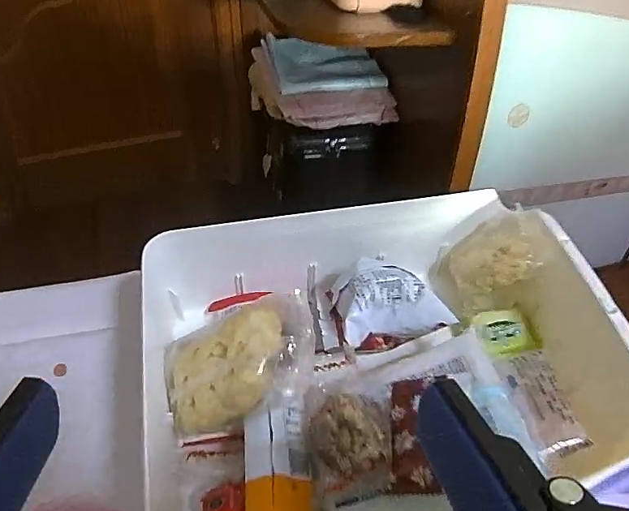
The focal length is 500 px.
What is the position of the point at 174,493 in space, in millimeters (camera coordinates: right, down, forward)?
(-78, 143, 265)

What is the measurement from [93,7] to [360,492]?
1292 mm

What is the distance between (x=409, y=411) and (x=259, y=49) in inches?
44.43

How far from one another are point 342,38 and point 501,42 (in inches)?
11.17

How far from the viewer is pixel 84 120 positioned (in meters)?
1.319

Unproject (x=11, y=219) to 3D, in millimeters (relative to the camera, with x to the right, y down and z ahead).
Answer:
(-1009, -123, 1454)

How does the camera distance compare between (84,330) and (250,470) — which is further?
(84,330)

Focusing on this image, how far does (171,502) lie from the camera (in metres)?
0.247

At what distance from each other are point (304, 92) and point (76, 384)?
34.35 inches

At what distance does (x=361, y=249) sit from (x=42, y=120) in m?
1.269

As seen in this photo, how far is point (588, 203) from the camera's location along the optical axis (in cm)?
115.5

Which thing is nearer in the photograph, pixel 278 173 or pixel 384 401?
pixel 384 401

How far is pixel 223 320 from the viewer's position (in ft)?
1.018

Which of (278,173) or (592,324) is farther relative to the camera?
(278,173)

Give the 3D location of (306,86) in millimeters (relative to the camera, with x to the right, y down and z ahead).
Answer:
(-11, -380, 1084)

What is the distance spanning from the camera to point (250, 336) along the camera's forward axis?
298mm

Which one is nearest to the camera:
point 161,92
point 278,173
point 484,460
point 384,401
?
point 484,460

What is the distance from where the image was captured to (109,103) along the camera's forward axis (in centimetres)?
130.8

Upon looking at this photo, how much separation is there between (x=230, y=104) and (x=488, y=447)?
142.7 centimetres

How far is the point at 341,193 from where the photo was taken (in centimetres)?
122.7

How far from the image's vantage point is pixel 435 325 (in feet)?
1.166

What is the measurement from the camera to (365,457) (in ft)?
0.897

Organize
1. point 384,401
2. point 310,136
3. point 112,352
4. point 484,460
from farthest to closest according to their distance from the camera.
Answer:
point 310,136
point 112,352
point 384,401
point 484,460
